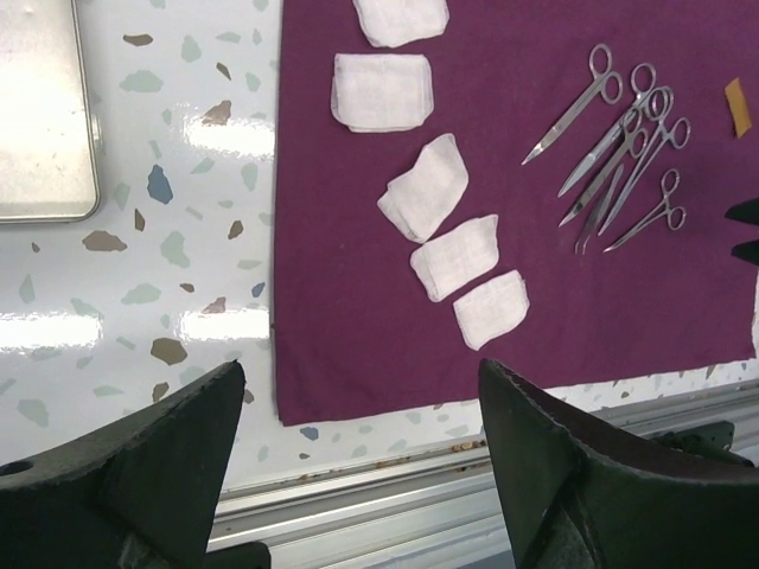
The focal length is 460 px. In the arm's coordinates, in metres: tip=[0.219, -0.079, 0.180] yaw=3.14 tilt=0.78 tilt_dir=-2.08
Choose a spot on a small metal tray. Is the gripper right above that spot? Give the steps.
Small metal tray: pixel (49, 178)
Going straight down, the gripper lands at: (256, 283)
Error right in the picture ≈ -0.105 m
Error up in the picture ≈ 0.064 m
Picture right, in the arm's axes = (cos(yaw), sin(yaw)) = (cos(3.14), sin(3.14)) = (-1.000, 0.002)
Picture up, in the arm's axes = (-sin(yaw), cos(yaw)) = (-0.002, -1.000)
Move = error right × picture right + error up × picture up = -0.105 × (-1.000, 0.002) + 0.064 × (-0.002, -1.000) = (0.105, -0.064) m
Goal = tip + move = (0.219, -0.079) + (0.105, -0.064) = (0.324, -0.143) m
Length of the move = √(0.105² + (-0.064)²) = 0.123 m
Lined up (within 0.02 m)? 0.123 ≥ 0.02, so no
